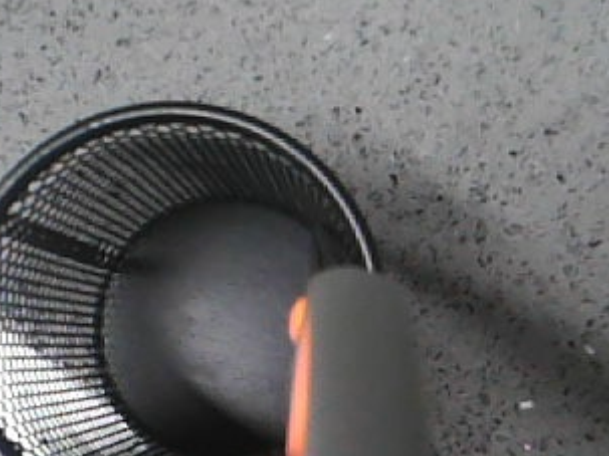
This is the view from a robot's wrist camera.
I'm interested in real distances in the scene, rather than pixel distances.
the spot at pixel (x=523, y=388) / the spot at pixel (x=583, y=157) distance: 7.2 centimeters
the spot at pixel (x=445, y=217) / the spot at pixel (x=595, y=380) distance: 6.5 centimeters
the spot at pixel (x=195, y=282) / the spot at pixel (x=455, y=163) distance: 8.5 centimeters
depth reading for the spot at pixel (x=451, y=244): 29.2 centimeters
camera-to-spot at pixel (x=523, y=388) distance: 28.4 centimeters
